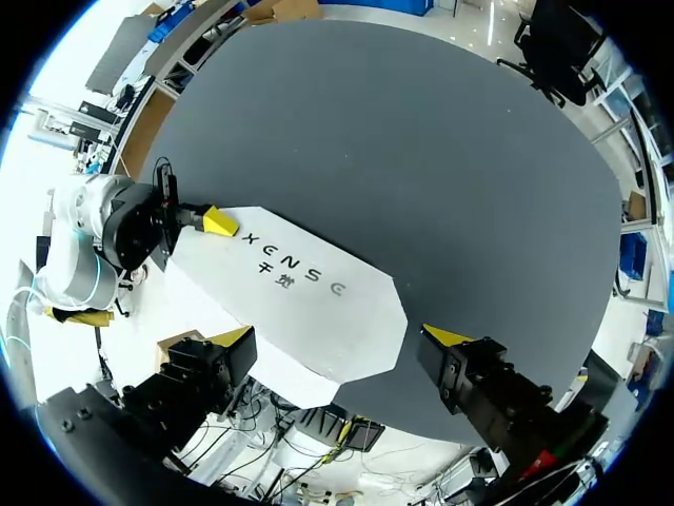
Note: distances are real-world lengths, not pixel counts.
Prompt: If I drew a straight line from the spot at (511,158) to the spot at (506,326), how long would it be?
Response: 25.0 cm

Prompt: Tell me how far into the scene the spot at (160,195) sits, measured from the camera.
Response: 18.6 cm

Prompt: Who's closer to the camera, the spot at (339,121) or the spot at (447,357)?
Response: the spot at (447,357)

